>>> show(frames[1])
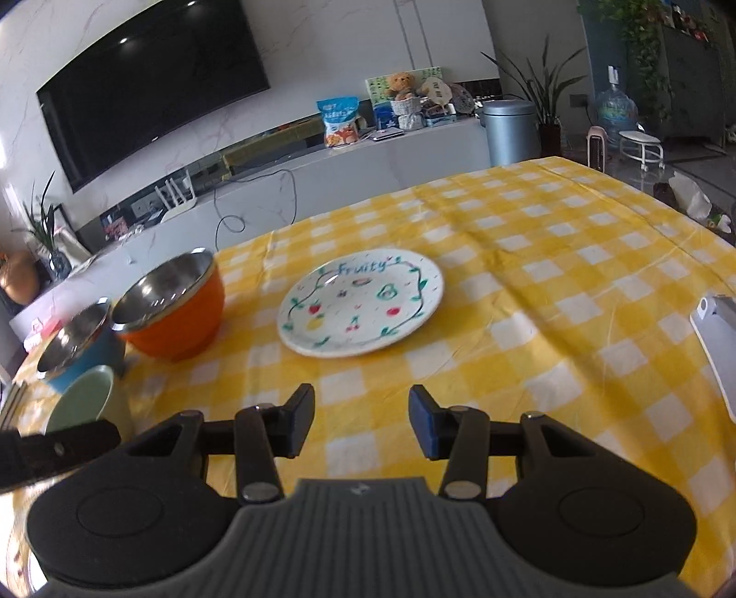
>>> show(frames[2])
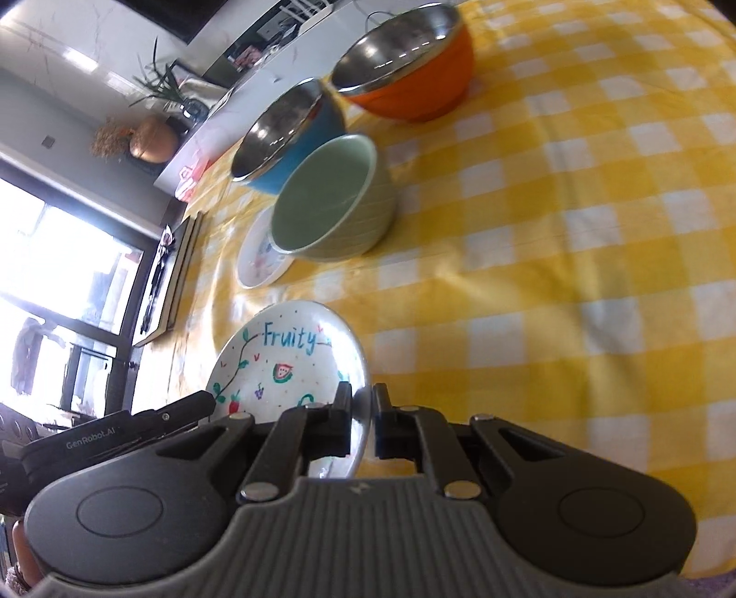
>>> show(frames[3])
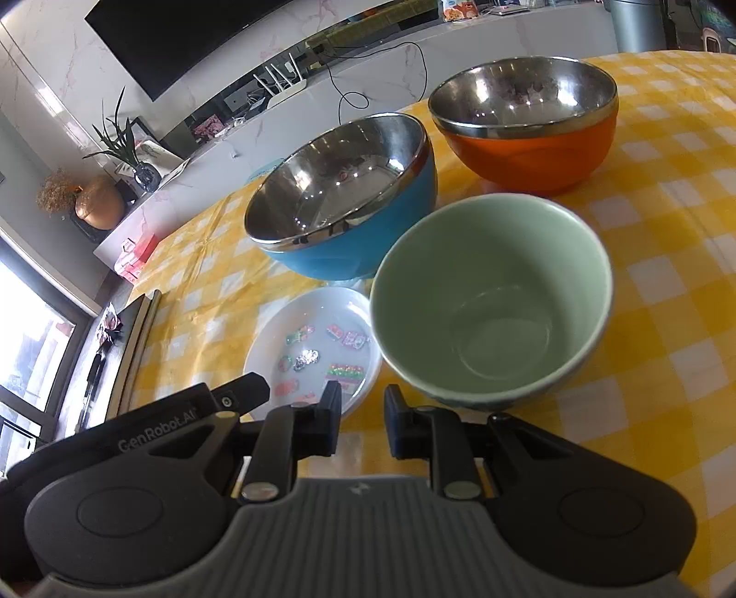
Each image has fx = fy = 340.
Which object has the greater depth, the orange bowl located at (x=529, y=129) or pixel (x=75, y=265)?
pixel (x=75, y=265)

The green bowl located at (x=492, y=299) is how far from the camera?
16.4 centimetres

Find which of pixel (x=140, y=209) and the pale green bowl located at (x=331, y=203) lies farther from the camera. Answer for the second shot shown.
pixel (x=140, y=209)

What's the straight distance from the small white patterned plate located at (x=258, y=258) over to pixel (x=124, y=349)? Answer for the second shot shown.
228.9 centimetres

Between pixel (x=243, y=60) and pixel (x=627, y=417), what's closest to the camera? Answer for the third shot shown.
pixel (x=627, y=417)

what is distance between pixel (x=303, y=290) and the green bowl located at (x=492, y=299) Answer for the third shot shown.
14.1 centimetres

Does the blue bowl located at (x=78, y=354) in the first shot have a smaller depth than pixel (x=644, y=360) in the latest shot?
no

